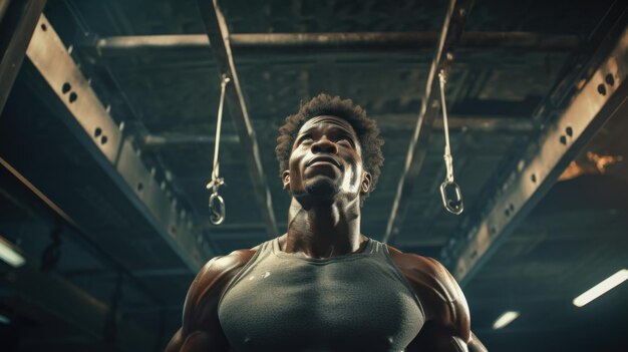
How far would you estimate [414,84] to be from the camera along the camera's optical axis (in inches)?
139

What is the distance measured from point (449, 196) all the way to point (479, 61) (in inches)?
107

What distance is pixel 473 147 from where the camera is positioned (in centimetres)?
414

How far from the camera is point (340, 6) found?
2920mm

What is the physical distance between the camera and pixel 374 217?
5.37 meters

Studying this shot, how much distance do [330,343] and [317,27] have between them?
2176 mm

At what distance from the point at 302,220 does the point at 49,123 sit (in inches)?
93.5

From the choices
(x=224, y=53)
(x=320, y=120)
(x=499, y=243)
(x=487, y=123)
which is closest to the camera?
(x=320, y=120)

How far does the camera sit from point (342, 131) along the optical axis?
2.16 m

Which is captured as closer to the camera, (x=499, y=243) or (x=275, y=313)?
(x=275, y=313)

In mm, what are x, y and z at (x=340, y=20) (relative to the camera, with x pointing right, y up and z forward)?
(178, 1041, 3023)

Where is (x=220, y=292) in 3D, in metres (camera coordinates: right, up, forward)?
(-0.39, -0.48, 1.88)

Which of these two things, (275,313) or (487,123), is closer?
(275,313)

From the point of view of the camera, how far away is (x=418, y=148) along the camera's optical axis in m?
3.29

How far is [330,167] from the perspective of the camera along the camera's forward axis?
1.91 meters

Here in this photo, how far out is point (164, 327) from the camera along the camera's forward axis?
7.95m

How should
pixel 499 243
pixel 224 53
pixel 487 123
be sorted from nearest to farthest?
pixel 224 53
pixel 487 123
pixel 499 243

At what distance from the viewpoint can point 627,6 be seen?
2.67 metres

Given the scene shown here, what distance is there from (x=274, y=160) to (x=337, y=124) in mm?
2232

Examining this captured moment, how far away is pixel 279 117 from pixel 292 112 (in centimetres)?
12

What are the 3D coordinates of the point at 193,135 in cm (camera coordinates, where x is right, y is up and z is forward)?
(-101, 33, 376)

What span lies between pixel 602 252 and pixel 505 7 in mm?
4930
